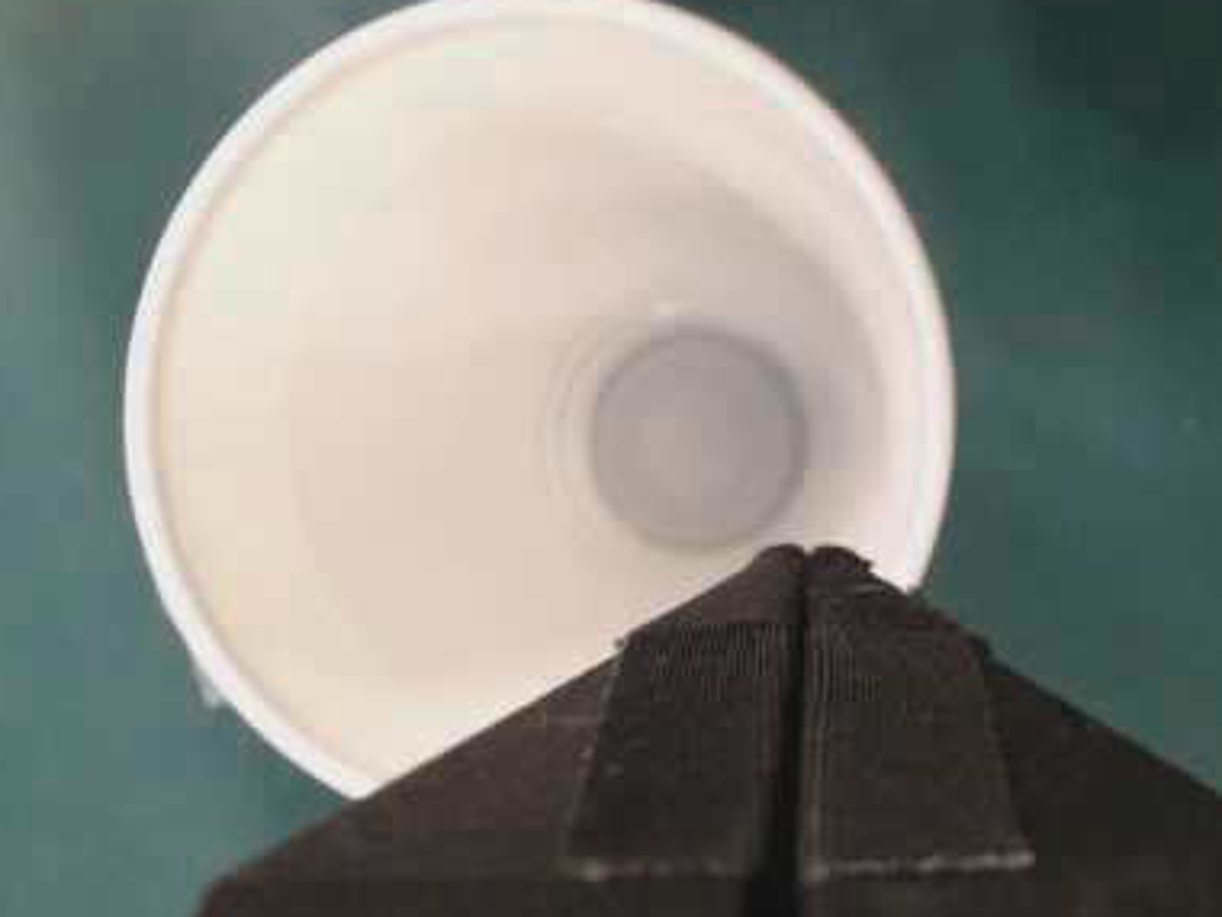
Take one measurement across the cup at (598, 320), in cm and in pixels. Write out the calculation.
Real size: about 7.1 cm
Opposite edges: (131, 496), (902, 207)
Size in the image = sqrt((902 - 131)^2 + (496 - 207)^2) = 823 px
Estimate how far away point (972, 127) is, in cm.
24.0
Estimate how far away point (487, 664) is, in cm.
21.2
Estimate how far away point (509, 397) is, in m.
0.232
